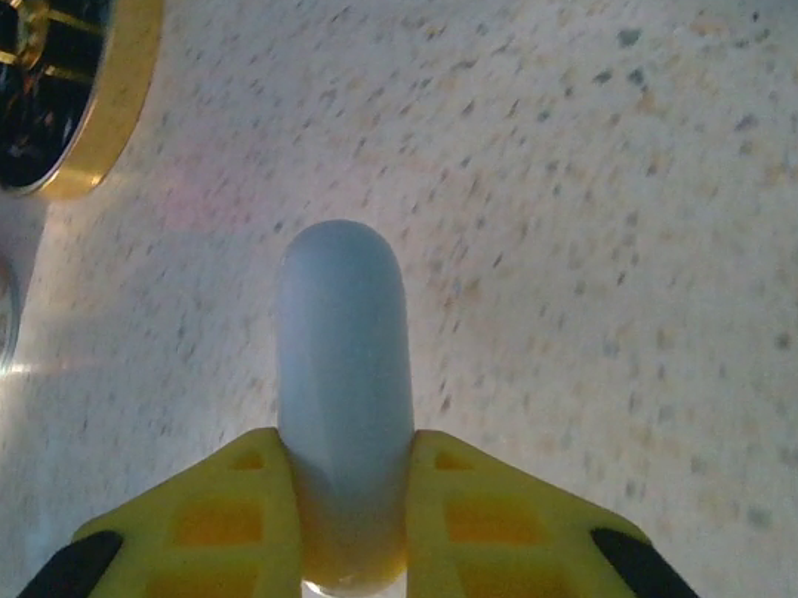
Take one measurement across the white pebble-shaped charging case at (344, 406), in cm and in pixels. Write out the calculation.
Actual size ≈ 2.1 cm
Edges: (277, 410), (413, 402)
Size in pixels = √((413 - 277)² + (410 - 402)²) = 136 px
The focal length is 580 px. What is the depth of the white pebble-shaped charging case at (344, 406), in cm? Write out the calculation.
Distance from the camera = focal length · actual size / size in pixels = 580 · 2.1 / 136 = 9.0 cm
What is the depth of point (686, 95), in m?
0.11
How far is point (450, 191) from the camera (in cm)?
14.7
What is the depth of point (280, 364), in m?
0.09
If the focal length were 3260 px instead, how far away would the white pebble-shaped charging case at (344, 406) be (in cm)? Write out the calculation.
Distance from the camera = focal length · actual size / size in pixels = 3260 · 2.1 / 136 = 50.3 cm
